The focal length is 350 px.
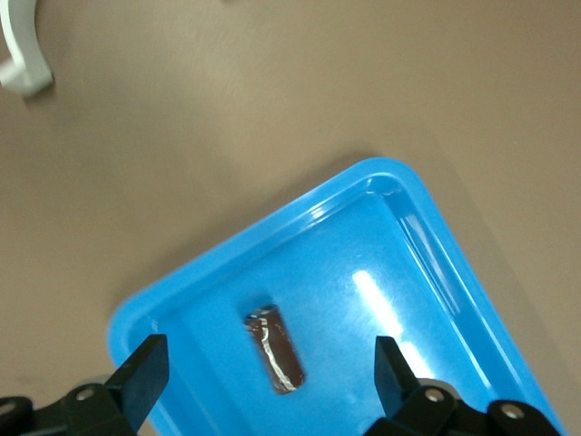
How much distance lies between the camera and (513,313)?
30.0cm

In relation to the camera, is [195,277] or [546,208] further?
[546,208]

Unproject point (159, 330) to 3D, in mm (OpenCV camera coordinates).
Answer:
(-107, 86, 279)

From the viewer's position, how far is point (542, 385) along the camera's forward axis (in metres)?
0.302

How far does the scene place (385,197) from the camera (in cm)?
28.5

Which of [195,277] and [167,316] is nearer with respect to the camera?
[195,277]

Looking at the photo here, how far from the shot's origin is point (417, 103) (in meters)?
0.291

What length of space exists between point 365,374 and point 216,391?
123 millimetres

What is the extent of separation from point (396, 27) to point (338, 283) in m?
0.217

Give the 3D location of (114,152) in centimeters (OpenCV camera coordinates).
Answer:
(-14.3, -5.6, 28.0)

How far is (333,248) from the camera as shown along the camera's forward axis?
28.8 centimetres

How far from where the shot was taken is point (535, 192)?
0.976 ft

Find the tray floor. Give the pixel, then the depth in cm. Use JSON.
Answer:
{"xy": [363, 300], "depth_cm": 29.0}

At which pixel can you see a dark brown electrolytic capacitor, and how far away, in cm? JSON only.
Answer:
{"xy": [273, 351], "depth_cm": 26.9}

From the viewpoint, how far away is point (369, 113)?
290 millimetres

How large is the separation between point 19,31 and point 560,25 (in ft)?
1.408

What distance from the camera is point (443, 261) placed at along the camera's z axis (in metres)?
0.268

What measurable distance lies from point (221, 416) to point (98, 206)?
0.645 ft

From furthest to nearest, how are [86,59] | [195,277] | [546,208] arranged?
[546,208] > [86,59] > [195,277]
